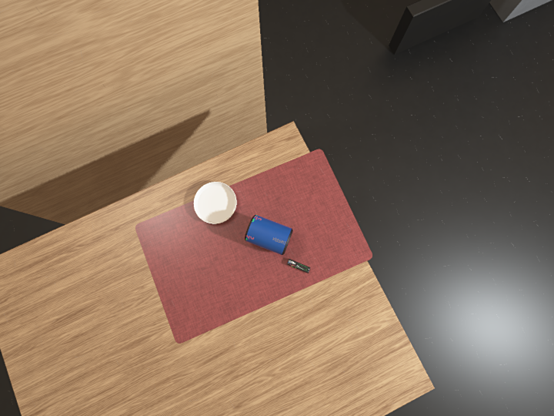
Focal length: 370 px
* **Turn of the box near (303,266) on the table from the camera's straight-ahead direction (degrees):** 67
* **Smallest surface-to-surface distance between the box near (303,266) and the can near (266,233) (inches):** 0.8
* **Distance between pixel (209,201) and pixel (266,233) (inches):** 7.9
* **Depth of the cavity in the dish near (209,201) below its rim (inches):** 0.6
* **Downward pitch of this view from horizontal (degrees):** 78
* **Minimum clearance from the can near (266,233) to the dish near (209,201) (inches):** 2.2
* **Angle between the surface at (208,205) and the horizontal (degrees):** 0
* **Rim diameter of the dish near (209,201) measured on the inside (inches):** 4.5
